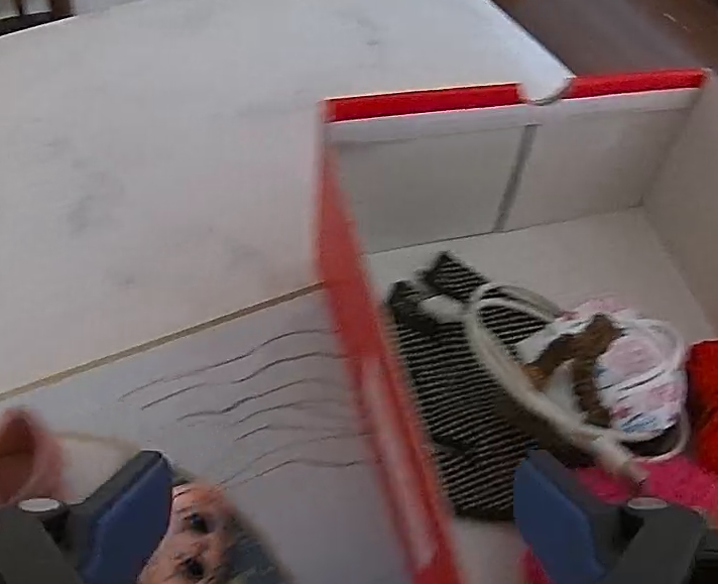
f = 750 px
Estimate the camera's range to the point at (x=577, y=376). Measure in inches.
12.0in
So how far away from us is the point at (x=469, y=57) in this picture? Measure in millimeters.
510mm
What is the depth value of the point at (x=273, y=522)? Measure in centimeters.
31.5cm
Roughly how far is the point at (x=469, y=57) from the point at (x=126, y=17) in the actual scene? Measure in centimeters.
25.1cm
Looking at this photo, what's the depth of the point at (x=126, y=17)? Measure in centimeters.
51.2cm
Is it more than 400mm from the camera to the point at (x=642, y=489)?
nope
